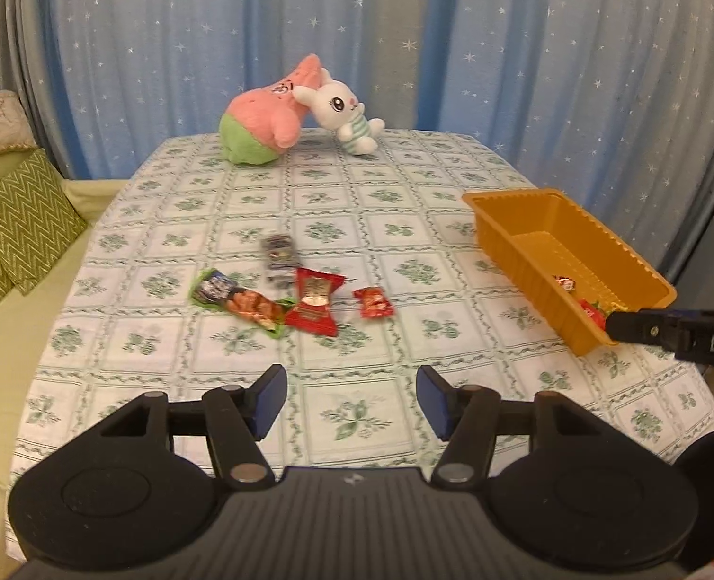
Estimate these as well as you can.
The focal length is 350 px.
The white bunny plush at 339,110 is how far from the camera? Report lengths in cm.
About 57.1 cm
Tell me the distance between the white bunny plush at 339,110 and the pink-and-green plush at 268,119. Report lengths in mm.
About 131 mm
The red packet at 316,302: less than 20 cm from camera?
No
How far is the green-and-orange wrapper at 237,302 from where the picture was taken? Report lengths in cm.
About 32.2 cm
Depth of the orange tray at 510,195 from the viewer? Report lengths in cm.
About 45.2 cm
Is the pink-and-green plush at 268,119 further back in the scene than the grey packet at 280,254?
Yes
